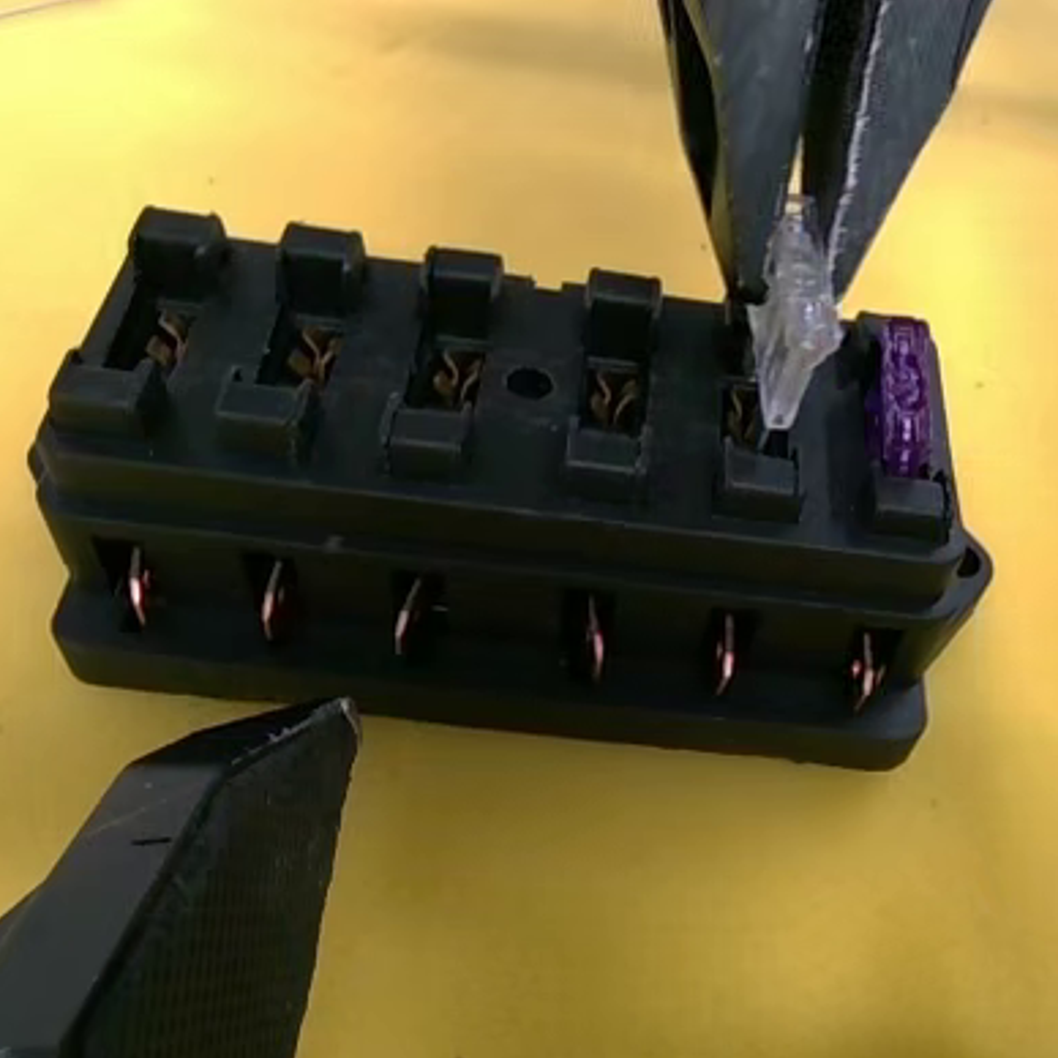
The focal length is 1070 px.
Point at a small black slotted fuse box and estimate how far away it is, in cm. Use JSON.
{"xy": [492, 519], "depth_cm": 10.3}
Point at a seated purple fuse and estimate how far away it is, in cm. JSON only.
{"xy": [903, 404], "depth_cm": 10.7}
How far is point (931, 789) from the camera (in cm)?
12.2
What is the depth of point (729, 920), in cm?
11.0
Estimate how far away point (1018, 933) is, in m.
0.112
